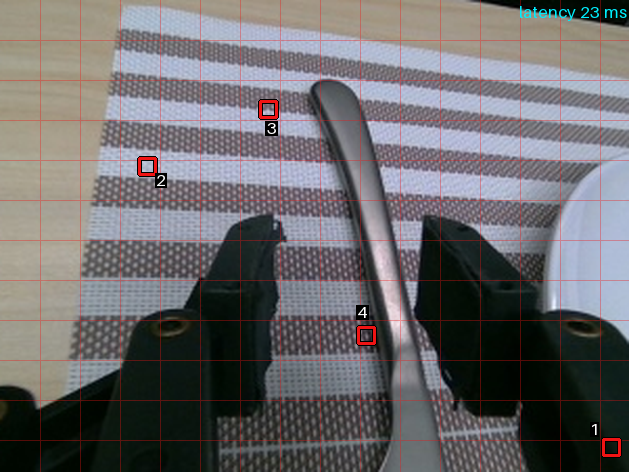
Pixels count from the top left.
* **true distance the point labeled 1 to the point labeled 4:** 8.8 cm
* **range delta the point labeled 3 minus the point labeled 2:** 2.4 cm
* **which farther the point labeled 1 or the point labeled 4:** the point labeled 4
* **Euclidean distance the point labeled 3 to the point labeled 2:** 5.0 cm
